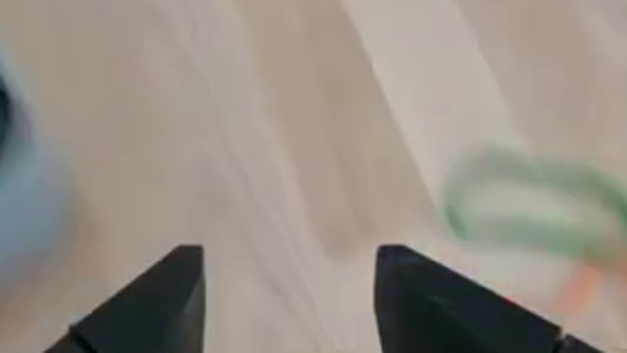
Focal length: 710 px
### camera to the surface at <226, 112> distance pls
Use centimeters. Return JSON.
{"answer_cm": 30}

### I want to know how far the surface at <373, 7> is from the camera. Use centimeters. Return JSON.
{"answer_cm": 32}

### Give me the range from the camera to the surface at <375, 84>. Use centimeters. Return JSON.
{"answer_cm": 31}

### is the surface at <231, 224> closer than 20 centimetres to the camera
Return JSON.
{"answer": false}

### At what distance from the camera does the surface at <397, 93> appear in centimeters? Return JSON.
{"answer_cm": 31}

### Now find how far the surface at <525, 80> is from the surface at <397, 93>. Use centimeters. Return JSON.
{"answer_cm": 5}

### please estimate depth for the surface at <525, 80>
Use centimeters. Return JSON.
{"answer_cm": 31}

